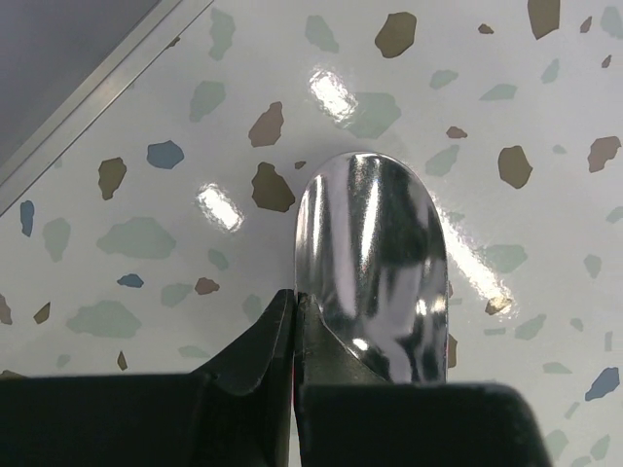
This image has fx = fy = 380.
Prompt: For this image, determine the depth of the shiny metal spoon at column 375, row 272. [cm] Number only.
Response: 15.8

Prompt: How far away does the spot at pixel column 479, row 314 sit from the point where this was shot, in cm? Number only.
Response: 18.1

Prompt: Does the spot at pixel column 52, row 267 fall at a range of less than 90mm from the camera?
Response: no

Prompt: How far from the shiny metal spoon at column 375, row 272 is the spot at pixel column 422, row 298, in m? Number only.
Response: 0.024

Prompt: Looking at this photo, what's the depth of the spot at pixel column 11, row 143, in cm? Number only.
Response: 16.5

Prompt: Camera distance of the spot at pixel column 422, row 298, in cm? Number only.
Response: 16.2

